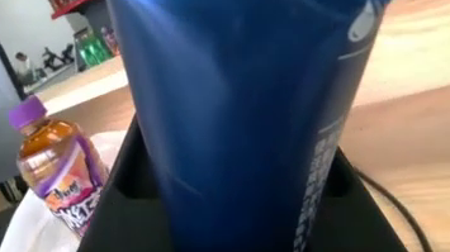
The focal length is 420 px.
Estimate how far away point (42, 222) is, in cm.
42.9
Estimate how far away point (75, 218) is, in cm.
34.8
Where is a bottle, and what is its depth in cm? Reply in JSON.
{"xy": [62, 170], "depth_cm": 33.7}
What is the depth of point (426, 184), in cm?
35.1
